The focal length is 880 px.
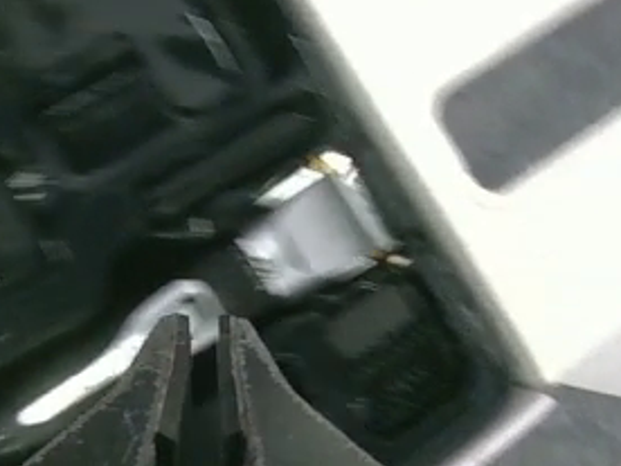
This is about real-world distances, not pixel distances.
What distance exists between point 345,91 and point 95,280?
0.392 feet

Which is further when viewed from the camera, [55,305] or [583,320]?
[583,320]

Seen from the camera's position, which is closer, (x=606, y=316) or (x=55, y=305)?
(x=55, y=305)

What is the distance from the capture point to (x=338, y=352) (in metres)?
0.330

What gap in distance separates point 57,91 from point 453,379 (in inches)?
7.31

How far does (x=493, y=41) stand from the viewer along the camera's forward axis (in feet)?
1.154

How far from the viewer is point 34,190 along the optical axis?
30.8cm

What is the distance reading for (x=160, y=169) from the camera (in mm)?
317

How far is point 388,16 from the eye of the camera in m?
0.340

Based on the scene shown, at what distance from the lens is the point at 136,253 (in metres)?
0.314

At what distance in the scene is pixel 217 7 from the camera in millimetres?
364

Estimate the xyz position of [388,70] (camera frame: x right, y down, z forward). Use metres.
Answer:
(0.029, -0.062, 0.338)

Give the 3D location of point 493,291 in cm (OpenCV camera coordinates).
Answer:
(6.8, 2.2, 34.1)

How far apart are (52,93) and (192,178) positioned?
0.205 feet

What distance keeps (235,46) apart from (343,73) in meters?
0.053

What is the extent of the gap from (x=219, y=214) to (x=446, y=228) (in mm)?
87

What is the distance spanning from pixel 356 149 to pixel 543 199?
0.244ft

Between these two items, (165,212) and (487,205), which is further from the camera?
(487,205)

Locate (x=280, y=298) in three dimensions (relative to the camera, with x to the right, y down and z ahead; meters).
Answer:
(-0.012, 0.024, 0.328)

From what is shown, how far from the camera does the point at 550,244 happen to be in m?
0.349

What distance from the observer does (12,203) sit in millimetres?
304
